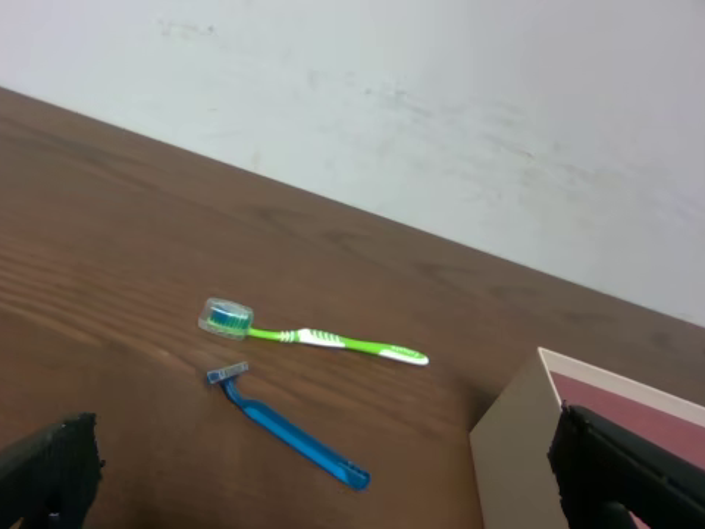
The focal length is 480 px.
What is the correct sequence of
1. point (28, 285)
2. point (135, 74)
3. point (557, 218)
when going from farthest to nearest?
1. point (557, 218)
2. point (135, 74)
3. point (28, 285)

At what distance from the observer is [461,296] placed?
1.751ft

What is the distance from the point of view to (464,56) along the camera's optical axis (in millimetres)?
536

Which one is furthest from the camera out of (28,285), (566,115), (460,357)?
(566,115)

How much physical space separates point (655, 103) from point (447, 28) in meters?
0.258

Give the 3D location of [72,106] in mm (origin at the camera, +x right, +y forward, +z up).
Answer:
(-337, 546, 190)

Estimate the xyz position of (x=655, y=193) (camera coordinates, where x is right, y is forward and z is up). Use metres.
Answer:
(0.378, 0.624, 0.089)

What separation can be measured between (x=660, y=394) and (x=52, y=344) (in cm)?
39.5

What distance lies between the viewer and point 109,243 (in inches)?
14.95

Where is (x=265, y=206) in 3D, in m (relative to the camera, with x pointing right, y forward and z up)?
(-0.099, 0.531, 0.065)

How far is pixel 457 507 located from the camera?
299 millimetres

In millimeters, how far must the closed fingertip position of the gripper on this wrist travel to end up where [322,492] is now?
200

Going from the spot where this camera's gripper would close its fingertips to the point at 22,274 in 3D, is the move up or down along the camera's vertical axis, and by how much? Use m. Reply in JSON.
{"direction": "up", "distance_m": 0.027}

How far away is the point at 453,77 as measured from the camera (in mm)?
546

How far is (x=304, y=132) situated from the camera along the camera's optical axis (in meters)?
0.572

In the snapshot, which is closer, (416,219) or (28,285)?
(28,285)

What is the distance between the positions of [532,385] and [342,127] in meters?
0.379

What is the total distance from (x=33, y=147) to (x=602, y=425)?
1.765ft

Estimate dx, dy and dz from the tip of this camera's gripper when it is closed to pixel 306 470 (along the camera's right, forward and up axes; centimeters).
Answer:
(-1.9, 18.3, -8.7)

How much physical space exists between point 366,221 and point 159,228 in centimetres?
26.2

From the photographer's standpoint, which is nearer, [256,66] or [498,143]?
[256,66]

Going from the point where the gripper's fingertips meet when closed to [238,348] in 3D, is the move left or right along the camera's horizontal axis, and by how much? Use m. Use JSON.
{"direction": "left", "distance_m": 0.074}

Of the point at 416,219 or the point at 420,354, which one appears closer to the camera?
the point at 420,354

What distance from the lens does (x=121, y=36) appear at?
1.674 ft

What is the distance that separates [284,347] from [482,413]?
0.540ft

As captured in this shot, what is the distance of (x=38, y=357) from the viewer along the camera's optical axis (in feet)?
0.882

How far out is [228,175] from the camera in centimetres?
56.4
